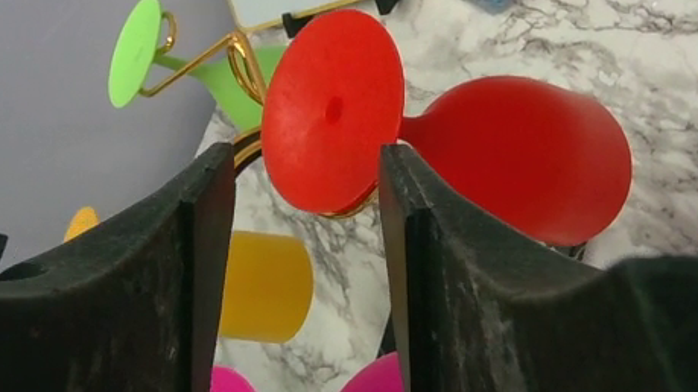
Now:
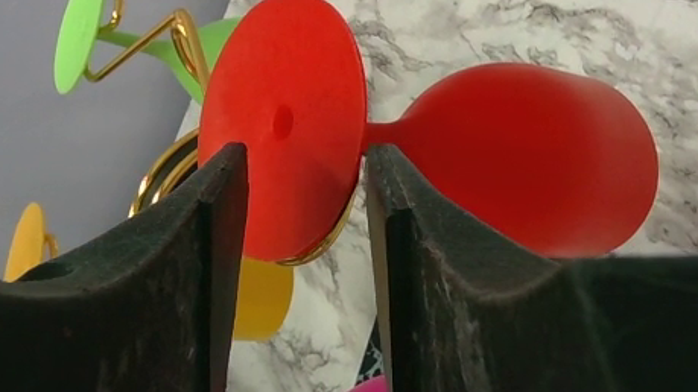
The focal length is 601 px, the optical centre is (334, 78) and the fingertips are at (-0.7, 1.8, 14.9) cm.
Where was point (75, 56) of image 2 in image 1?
[129, 76]
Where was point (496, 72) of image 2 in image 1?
[501, 82]
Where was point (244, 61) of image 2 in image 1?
[301, 64]
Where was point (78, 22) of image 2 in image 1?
[133, 45]
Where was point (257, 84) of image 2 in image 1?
[314, 82]
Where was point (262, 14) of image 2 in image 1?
[318, 29]
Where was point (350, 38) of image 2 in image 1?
[392, 46]
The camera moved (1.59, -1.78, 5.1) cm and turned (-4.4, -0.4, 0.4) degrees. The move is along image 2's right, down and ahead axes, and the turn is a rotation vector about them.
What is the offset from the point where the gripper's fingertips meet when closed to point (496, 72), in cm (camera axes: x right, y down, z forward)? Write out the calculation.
Same point in image 1: (501, 82)
Lens distortion: small
Corrected for the turn = (501, 82) rotated by (4.4, 0.4, -0.4) degrees = (506, 35)
Parallax in y = 35 - 72 = -37 px
Pixels from centre = 35 - 78 = -43 px
Depth = (focal length * move down - pixels from centre * move ahead) / parallax = (601 * (-1.78) - (-43) * 5.1) / (-37) = (-1069.78 - (-219.3)) / (-37) = -850.48 / (-37) = 23.0 cm
Right of the camera = (x - centre x) * depth / focal length = (496 - 334) * 23.0 / 601 = 6.2 cm
Down from the camera = (y - centre y) * depth / focal length = (72 - 78) * 23.0 / 601 = -0.2 cm
From the fingertips = (right, down, depth) - fingertips = (6.2, -0.2, 23.0) - (-0.7, 1.8, 14.9) = (6.9, -2.0, 8.1) cm
Between the fingers? no
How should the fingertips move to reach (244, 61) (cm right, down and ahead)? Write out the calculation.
Same point in image 1: (301, 64)
Lens distortion: small
Corrected for the turn = (301, 64) rotated by (4.4, 0.4, -0.4) degrees = (305, 18)
Parallax in x = 305 - 244 = 61 px
Pixels from centre = 305 - 334 = -29 px
Depth = (focal length * move right - pixels from centre * move ahead) / parallax = (601 * 1.59 - (-29) * 5.1) / 61 = (955.59 - (-147.9)) / 61 = 1103.49 / 61 = 18.1 cm
Right of the camera = (x - centre x) * depth / focal length = (244 - 334) * 18.1 / 601 = -2.7 cm
Down from the camera = (y - centre y) * depth / focal length = (61 - 78) * 18.1 / 601 = -0.5 cm
From the fingertips = (right, down, depth) - fingertips = (-2.7, -0.5, 18.1) - (-0.7, 1.8, 14.9) = (-2.0, -2.3, 3.2) cm
Between the fingers? no
